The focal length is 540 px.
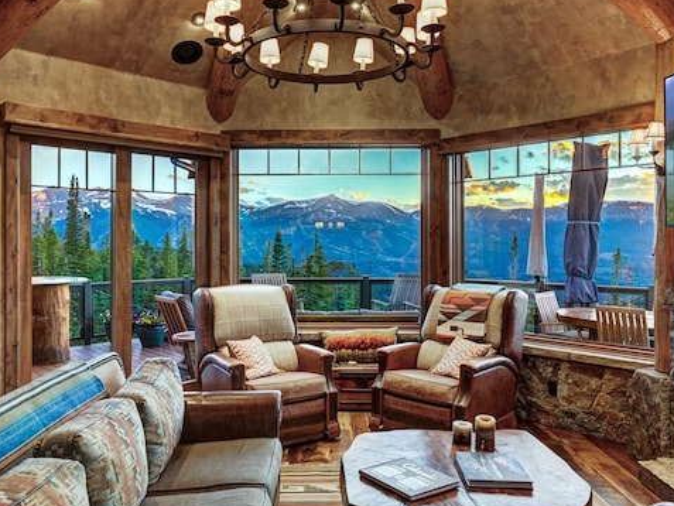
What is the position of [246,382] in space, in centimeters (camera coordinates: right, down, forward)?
(-63, 91, 376)

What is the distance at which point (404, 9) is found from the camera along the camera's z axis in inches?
99.3

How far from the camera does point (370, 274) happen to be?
19.8 ft

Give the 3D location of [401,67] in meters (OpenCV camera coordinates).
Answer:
(0.35, -1.01, 2.95)

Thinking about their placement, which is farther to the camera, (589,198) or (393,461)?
(589,198)

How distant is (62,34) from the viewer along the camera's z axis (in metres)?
4.10

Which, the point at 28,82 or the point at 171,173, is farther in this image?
the point at 171,173

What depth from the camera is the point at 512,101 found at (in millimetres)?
4831

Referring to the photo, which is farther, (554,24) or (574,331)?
(574,331)

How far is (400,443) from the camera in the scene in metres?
2.67

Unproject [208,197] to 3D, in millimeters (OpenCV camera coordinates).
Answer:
(-1233, -533, 5153)

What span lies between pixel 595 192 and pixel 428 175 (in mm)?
1464

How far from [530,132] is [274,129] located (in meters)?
2.32

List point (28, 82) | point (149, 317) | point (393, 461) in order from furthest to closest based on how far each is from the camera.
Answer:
point (149, 317)
point (28, 82)
point (393, 461)

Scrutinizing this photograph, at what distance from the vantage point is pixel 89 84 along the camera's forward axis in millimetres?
4412

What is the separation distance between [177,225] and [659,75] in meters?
3.98

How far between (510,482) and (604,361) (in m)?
2.22

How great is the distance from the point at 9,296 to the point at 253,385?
1945mm

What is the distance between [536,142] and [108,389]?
12.6ft

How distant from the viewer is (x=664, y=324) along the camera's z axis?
3473 mm

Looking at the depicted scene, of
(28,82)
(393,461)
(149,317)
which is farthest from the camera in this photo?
(149,317)

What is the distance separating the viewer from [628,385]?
12.6 ft

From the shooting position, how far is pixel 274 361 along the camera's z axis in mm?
4170
